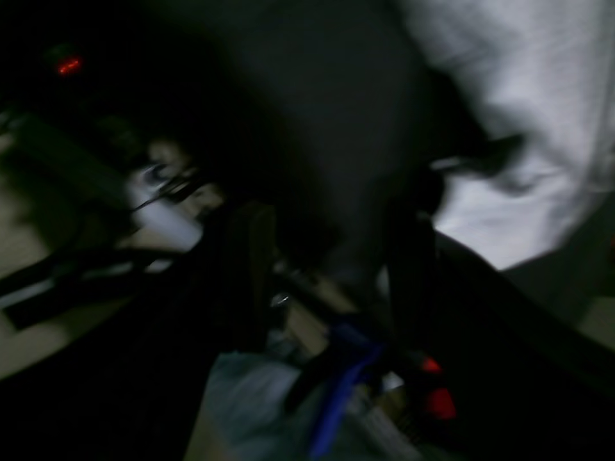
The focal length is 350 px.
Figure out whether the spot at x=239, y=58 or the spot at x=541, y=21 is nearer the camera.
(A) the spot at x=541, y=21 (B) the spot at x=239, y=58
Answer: (B) the spot at x=239, y=58
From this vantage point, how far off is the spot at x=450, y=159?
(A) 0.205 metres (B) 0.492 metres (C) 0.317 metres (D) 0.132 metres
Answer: (A) 0.205 metres
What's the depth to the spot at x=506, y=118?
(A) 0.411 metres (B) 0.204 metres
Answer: (B) 0.204 metres
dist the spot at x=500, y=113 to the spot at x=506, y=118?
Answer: 0.008 metres.
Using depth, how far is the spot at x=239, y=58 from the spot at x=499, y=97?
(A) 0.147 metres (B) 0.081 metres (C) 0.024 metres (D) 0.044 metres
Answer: (A) 0.147 metres
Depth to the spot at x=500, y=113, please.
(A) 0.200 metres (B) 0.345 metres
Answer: (A) 0.200 metres
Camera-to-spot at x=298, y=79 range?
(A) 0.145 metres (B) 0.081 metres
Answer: (A) 0.145 metres
